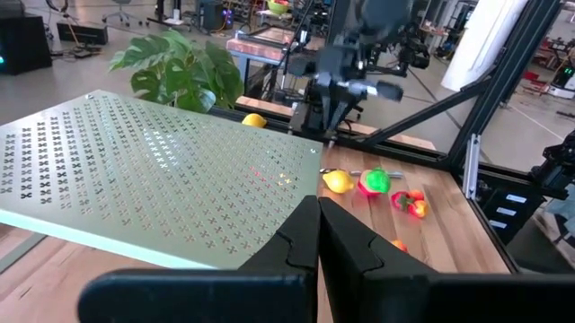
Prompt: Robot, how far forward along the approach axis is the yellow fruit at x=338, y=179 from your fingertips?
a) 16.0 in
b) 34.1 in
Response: a)

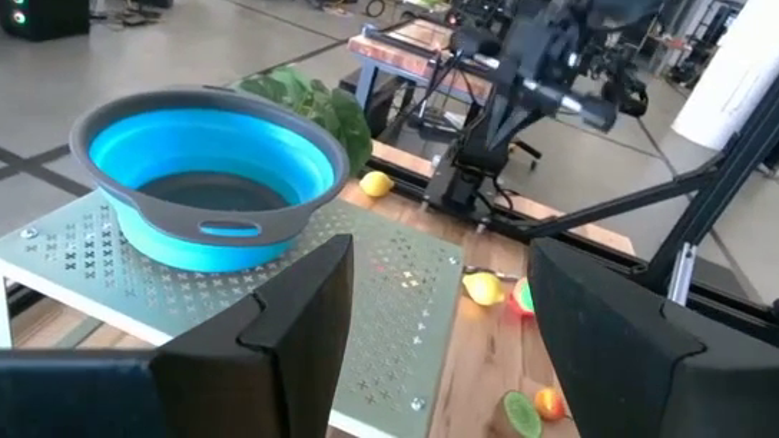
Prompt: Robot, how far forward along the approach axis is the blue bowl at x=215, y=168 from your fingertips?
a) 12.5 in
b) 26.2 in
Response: a)

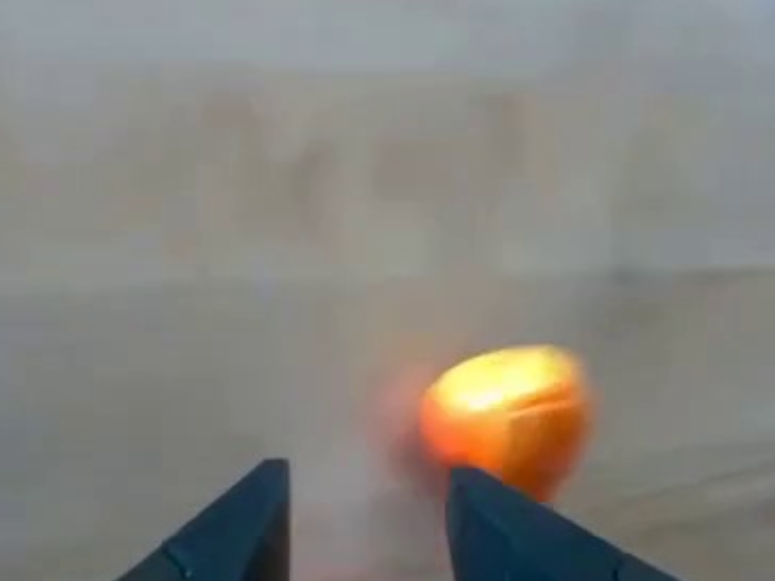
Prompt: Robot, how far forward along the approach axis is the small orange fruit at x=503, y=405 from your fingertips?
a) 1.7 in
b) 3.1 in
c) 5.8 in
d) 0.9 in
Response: d)

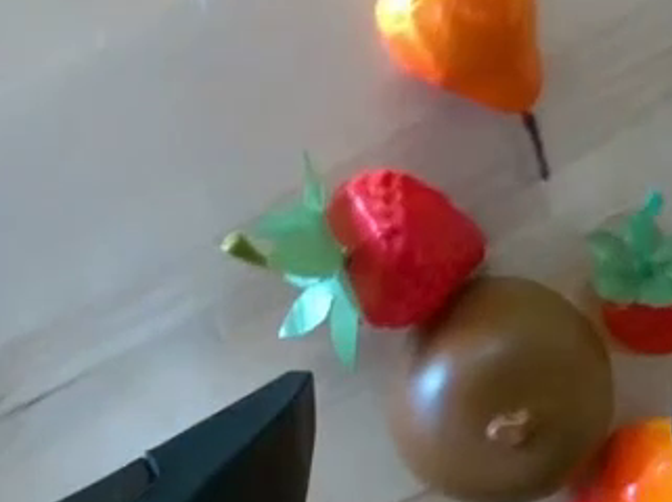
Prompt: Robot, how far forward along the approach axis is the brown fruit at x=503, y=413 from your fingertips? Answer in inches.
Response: 0.7 in

